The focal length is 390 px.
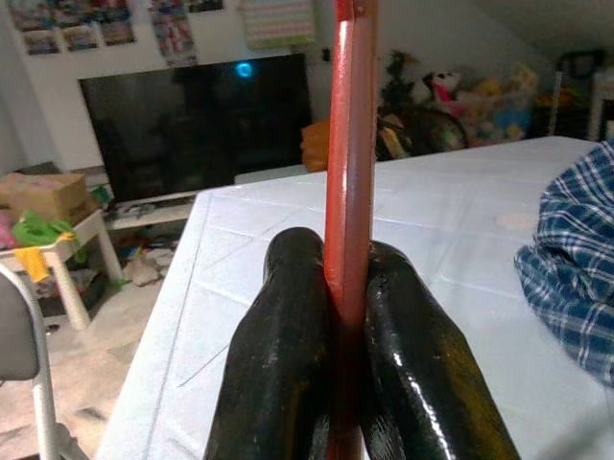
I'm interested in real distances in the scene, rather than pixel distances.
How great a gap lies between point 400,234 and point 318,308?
0.375m

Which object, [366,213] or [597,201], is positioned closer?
[366,213]

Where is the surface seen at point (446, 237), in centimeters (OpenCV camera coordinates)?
(14.2, 0.7, 40.7)

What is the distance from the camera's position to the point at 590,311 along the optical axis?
0.767ft

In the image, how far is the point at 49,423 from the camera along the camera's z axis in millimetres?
550

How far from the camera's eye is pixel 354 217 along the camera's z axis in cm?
7.1

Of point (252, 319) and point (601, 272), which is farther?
point (601, 272)

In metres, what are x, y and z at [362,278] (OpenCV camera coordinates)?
(0.009, 0.009, 0.071)

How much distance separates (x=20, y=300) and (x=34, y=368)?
3.89 inches

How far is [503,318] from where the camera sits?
0.870 feet

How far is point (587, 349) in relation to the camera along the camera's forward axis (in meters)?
0.226

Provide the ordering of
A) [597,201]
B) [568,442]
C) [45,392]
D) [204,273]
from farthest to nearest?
1. [45,392]
2. [204,273]
3. [597,201]
4. [568,442]

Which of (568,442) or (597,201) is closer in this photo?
(568,442)

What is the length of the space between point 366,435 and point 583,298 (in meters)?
0.243

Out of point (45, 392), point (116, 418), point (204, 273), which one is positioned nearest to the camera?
point (116, 418)

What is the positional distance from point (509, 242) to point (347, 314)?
0.358 m

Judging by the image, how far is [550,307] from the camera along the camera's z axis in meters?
0.261

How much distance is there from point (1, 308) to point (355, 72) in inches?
26.48

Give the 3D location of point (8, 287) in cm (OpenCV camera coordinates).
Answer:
(-43.4, 8.2, 55.7)

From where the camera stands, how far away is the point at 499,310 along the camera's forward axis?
0.274 m

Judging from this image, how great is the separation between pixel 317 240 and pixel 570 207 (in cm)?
28.4

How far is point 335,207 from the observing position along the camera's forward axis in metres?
0.072

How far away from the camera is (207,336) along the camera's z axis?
29.2 cm
